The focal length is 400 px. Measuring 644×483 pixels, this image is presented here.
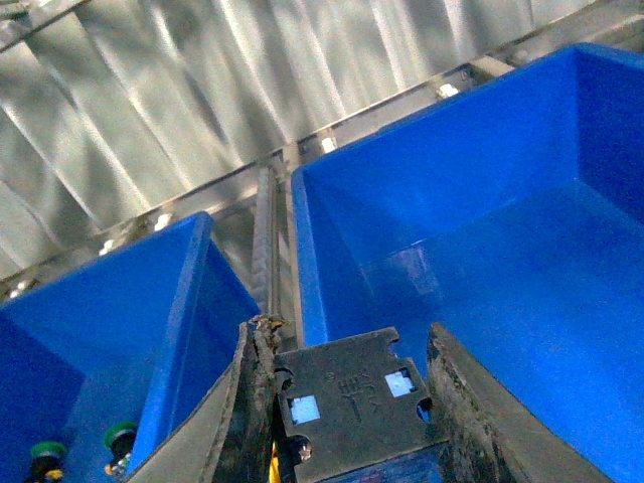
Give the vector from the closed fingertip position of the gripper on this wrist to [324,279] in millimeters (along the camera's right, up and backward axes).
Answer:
(-6, -6, -240)

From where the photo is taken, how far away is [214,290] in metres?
0.437

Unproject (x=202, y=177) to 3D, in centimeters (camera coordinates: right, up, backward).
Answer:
(-29.0, 16.7, -97.4)

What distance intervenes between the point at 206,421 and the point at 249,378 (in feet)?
0.037

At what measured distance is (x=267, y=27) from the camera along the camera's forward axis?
0.847 meters

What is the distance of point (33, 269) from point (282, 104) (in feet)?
2.383

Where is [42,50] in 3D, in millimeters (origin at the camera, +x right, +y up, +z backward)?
(-545, 382, -775)

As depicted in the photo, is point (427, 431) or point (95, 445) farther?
point (95, 445)

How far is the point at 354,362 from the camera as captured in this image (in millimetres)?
95

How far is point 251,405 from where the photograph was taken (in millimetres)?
72

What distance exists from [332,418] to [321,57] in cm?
92.9

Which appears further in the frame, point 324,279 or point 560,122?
point 560,122

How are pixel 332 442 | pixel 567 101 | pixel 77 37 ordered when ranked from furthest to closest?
pixel 77 37
pixel 567 101
pixel 332 442

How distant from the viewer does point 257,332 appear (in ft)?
0.295

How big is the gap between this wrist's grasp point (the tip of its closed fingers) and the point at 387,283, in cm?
42.5

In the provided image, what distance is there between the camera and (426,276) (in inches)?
19.83

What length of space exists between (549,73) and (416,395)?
0.492 meters

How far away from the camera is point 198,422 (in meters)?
0.068

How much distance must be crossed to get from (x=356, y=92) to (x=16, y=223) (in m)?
0.853

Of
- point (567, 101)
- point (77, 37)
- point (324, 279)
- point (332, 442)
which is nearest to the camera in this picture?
point (332, 442)

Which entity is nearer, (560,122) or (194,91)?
(560,122)

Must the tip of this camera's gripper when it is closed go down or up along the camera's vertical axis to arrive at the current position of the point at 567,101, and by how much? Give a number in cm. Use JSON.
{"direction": "up", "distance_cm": 19.3}

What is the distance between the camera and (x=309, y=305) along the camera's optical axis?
303 millimetres

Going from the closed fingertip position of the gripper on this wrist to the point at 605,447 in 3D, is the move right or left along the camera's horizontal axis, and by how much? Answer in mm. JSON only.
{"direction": "right", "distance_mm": 206}

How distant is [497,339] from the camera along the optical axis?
40.3 centimetres

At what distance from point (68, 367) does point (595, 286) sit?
68.7cm

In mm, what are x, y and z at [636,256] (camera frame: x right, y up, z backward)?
(326, -10, -411)
